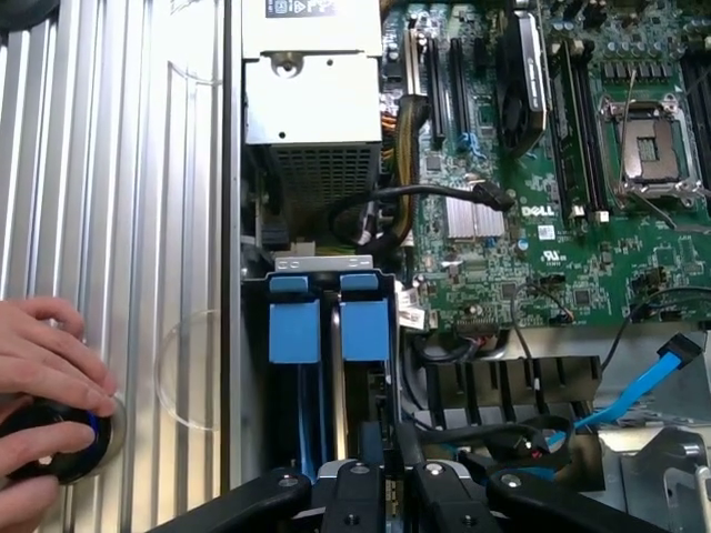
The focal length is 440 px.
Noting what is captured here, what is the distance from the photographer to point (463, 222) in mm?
336

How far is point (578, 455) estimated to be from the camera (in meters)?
0.24

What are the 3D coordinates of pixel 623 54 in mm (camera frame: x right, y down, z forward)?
(235, -189, 377)

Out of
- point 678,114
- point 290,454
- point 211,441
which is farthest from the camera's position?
point 678,114

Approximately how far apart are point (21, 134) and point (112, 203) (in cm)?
10.4

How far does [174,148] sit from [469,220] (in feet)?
0.84

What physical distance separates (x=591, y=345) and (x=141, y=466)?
36.3cm

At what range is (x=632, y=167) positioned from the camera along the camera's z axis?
1.176ft

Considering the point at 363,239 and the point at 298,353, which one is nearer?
the point at 298,353

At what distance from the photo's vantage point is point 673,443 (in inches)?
7.85

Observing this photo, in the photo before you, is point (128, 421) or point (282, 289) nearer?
point (282, 289)

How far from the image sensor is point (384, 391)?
19.5cm

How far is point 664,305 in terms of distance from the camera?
0.33 m

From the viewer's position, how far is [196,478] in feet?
1.08

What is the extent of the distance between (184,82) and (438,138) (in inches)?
9.04

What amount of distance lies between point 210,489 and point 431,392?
19.3 cm

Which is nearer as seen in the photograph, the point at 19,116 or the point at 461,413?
the point at 461,413

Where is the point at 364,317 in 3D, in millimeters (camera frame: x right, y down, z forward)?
(5, 20, 195)

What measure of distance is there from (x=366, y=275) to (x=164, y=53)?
12.98 inches

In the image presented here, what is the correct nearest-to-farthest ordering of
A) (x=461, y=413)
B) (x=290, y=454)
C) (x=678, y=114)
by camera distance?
(x=290, y=454) → (x=461, y=413) → (x=678, y=114)

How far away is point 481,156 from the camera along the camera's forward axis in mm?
342

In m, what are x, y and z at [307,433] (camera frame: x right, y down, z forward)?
(-0.023, 0.078, 0.210)

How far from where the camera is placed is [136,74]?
15.18 inches
